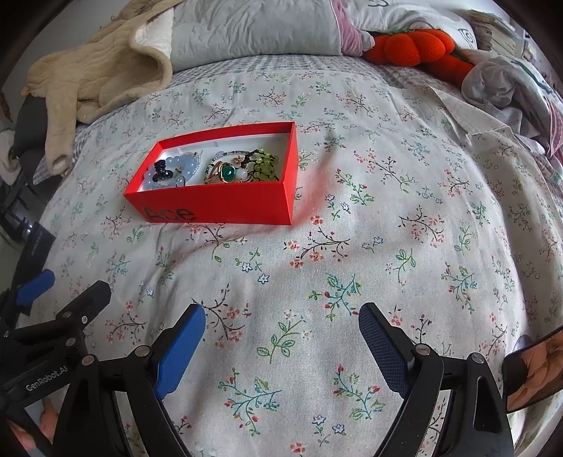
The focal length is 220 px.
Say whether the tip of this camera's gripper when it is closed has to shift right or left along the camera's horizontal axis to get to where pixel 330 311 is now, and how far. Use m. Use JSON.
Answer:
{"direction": "right", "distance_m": 0.037}

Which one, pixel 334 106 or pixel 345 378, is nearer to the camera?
pixel 345 378

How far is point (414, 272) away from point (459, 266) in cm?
5.9

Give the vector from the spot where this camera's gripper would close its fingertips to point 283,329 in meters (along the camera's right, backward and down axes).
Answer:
(0.000, -0.031, 0.027)

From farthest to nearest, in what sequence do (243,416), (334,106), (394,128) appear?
(334,106), (394,128), (243,416)

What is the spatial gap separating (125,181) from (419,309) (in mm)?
426

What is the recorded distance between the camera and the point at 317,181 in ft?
0.75

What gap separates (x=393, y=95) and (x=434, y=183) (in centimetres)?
25.5

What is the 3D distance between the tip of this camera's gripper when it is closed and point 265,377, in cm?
6.0

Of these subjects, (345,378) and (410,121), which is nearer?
(345,378)

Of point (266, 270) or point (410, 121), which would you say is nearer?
point (266, 270)

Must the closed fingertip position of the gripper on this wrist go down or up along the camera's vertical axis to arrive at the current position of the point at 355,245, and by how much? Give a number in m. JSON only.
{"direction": "up", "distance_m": 0.038}

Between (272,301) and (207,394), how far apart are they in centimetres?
9.4

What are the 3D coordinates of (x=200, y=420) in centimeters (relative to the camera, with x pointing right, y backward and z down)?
(-6.4, -11.9, 13.4)

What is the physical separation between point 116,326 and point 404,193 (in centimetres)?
34.8

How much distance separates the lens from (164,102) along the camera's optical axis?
0.37 metres

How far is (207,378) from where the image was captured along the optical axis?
13.8 cm

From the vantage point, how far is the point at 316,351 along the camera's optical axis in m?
0.15

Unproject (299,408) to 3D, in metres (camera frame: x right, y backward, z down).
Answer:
(0.012, -0.126, 0.117)

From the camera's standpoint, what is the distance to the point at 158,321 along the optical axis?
0.551ft

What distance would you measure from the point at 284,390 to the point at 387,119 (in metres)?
0.42

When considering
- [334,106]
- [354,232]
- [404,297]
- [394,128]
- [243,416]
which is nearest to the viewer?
[243,416]

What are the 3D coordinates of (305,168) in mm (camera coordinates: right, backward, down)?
(26, -241, -93)

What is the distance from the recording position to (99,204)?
261 mm

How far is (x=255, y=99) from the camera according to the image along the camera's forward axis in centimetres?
35.1

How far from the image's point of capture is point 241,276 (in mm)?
186

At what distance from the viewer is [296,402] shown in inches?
5.05
